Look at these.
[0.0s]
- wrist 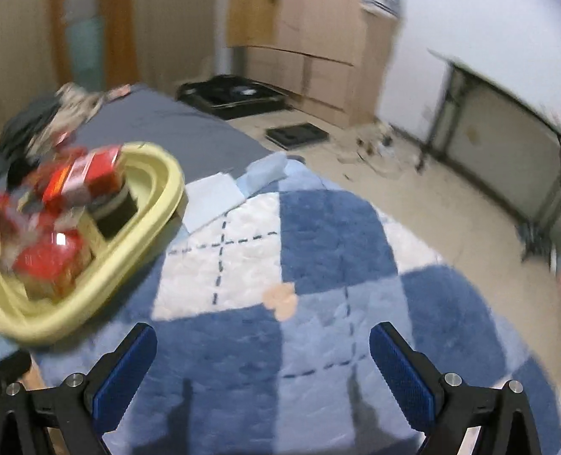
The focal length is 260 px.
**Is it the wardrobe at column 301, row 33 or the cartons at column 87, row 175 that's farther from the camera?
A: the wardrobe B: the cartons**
A

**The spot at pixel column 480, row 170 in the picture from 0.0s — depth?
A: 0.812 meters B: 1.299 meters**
B

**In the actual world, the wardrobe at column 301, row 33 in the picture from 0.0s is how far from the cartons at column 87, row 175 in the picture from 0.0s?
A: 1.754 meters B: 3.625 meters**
A

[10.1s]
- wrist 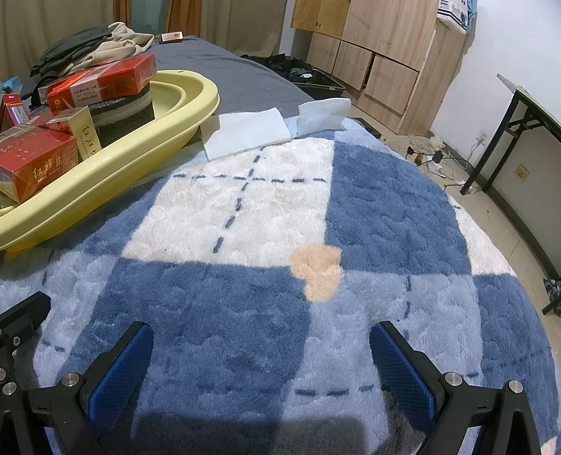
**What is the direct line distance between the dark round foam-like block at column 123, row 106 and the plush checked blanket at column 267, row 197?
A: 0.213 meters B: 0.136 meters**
B

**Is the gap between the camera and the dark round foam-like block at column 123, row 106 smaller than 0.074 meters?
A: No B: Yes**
A

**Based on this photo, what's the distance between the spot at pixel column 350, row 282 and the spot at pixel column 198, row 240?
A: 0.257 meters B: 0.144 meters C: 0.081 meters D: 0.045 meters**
C

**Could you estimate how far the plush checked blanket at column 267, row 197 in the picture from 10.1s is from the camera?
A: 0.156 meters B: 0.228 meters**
A

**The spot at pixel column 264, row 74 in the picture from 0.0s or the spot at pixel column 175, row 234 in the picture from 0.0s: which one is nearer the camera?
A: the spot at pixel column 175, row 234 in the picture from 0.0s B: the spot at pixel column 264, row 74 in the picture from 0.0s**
A

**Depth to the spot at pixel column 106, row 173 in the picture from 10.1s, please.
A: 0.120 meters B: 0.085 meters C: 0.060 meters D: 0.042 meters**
A

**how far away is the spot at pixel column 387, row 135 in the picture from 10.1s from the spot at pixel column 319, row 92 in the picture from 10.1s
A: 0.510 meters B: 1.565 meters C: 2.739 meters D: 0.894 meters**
A

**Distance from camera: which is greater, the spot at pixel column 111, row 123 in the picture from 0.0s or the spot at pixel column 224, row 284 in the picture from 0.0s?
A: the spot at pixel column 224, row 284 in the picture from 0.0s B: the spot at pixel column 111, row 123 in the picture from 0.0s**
B

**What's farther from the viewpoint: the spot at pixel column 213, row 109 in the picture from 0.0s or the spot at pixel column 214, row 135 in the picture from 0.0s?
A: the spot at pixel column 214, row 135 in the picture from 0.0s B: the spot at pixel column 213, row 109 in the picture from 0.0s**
B

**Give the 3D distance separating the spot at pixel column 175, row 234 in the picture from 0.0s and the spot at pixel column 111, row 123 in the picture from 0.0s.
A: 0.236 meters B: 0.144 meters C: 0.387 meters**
C

